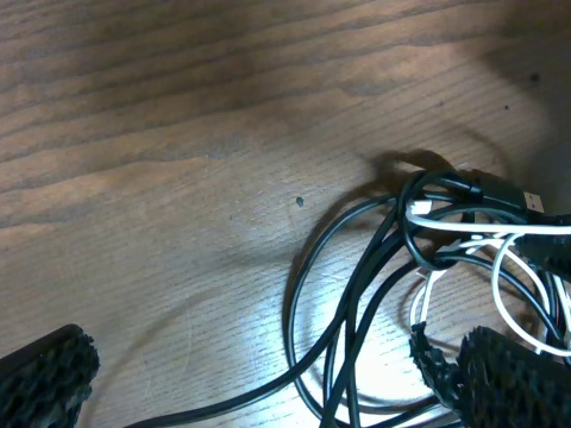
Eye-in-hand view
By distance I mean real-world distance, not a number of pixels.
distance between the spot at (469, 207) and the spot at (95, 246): 19.8 centimetres
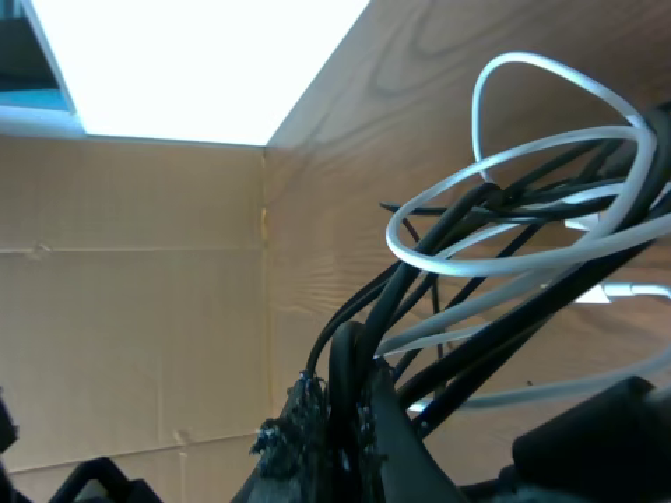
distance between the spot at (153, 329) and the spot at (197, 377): 12.9 centimetres
